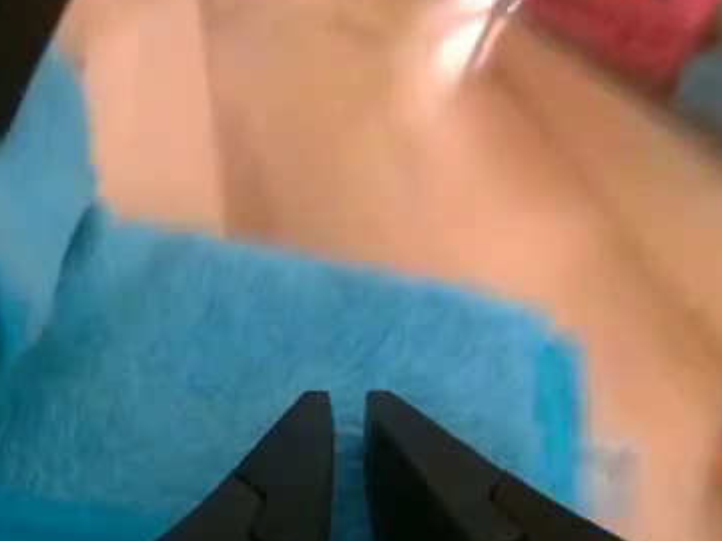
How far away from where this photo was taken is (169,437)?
0.386 feet

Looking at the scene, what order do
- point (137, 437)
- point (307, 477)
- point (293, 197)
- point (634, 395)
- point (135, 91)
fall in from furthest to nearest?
point (135, 91), point (293, 197), point (634, 395), point (137, 437), point (307, 477)

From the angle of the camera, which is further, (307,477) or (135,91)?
(135,91)

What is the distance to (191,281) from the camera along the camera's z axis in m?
0.144

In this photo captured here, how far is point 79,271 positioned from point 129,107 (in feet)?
0.326

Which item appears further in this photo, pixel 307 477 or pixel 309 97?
pixel 309 97

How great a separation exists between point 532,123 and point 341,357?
178 mm

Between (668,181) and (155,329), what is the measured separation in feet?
0.702

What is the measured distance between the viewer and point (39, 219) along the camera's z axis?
111mm

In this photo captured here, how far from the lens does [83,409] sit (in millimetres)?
118

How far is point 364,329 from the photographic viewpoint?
0.465 feet

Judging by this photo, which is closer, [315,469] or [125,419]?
[315,469]

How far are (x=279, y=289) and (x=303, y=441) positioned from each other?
6.6cm

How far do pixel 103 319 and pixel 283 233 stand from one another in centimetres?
6.8

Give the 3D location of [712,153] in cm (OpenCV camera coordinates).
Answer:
(14.7, -4.9, 29.2)

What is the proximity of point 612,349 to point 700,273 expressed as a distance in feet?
0.197

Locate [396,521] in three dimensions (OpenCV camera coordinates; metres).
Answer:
(0.005, 0.034, 0.088)

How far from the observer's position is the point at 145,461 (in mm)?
114

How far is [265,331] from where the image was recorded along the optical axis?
13.7 cm

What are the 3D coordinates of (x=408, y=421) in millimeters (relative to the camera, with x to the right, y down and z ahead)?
(6, 22, 93)

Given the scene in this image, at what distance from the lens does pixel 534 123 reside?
0.278 meters

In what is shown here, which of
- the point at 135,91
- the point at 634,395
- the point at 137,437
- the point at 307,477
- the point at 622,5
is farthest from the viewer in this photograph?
the point at 622,5

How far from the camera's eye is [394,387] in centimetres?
13.2
